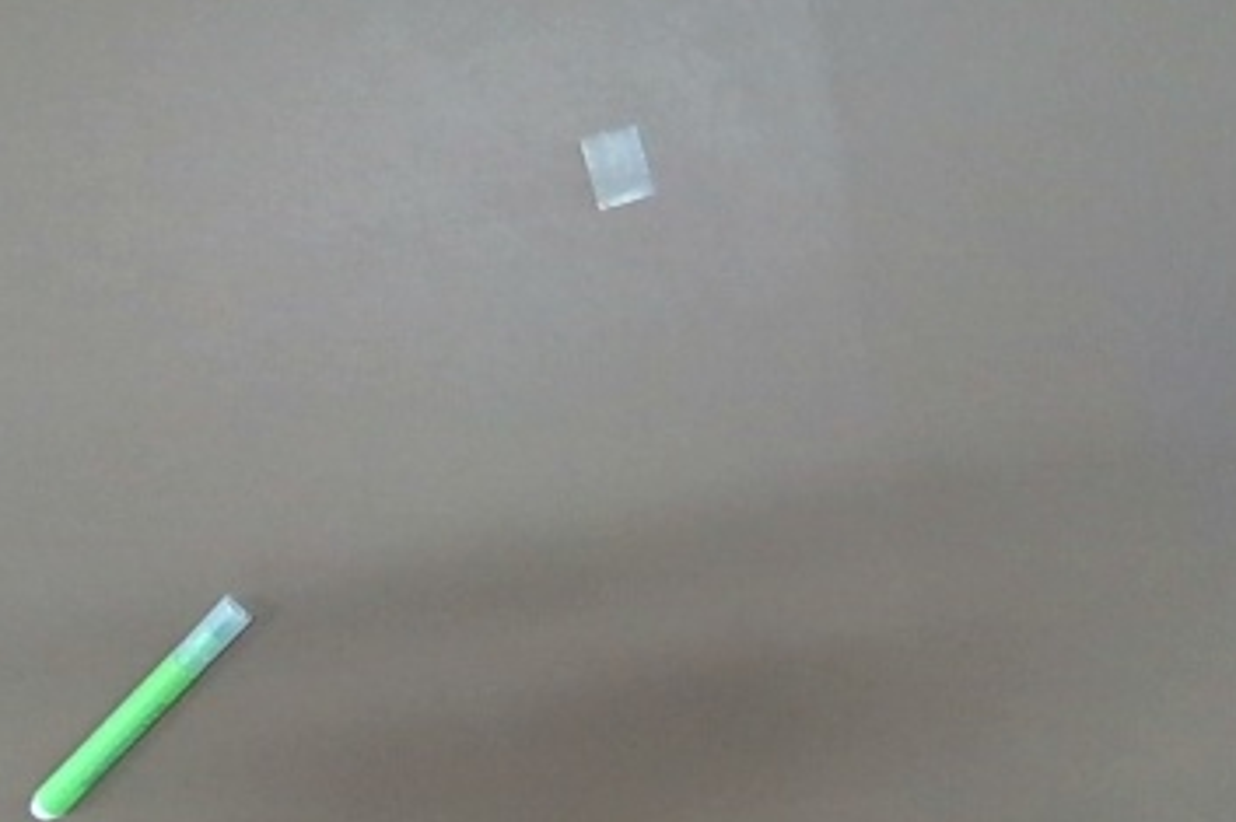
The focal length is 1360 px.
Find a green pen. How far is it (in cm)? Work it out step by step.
Position in the image: (141, 708)
Edge pixels: (37, 817), (241, 606)
Size in pixels = √((241 − 37)² + (817 − 606)²) = 293 px
Real size ≈ 13.3 cm
Distance from the camera = focal length × real size ÷ size in pixels = 1360 × 13.3 ÷ 293 = 61.7 cm
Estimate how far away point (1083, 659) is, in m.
0.58
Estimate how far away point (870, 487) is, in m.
0.58
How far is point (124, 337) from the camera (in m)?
0.58
